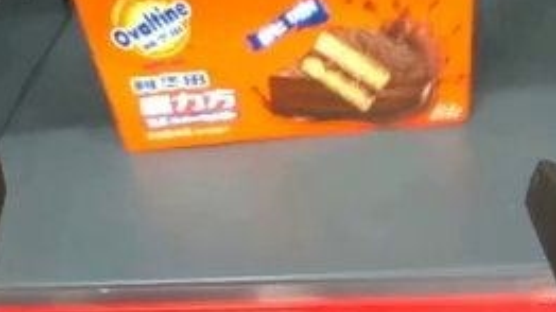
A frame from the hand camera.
Is the gap between the camera and pixel x=376, y=47 smaller than 200 millimetres? Answer: no
How far away from the viewer does pixel x=145, y=240 sit? Give it in millimetres. Answer: 316 millimetres
For this image, determine the depth of pixel x=236, y=270. Give it in millimetres. Answer: 294 millimetres
How far does pixel x=206, y=117 lie from the point of view of this shot? Give it in millimetres. Answer: 360 millimetres
Quick one: depth of pixel x=535, y=79? Give it in millimetres. Answer: 379 millimetres
From this vantage point, how far off is pixel x=136, y=60? Give it in millimetres. Answer: 339 millimetres
